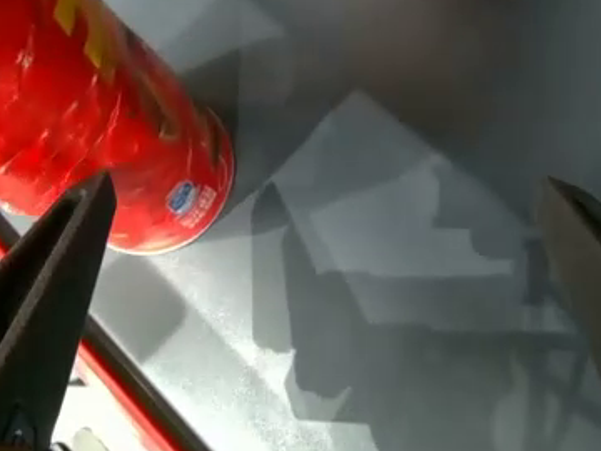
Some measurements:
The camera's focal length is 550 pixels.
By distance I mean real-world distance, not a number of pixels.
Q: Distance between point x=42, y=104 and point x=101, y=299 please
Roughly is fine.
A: ~127mm
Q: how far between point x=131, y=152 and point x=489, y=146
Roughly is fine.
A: ~144mm
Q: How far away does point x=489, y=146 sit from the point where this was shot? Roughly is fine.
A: ~222mm
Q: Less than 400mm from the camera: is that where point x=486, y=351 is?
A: yes
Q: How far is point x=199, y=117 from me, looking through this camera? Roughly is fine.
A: ~193mm
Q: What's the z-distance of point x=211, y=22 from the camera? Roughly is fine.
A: ~247mm
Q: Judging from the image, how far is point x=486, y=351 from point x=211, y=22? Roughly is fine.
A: ~182mm
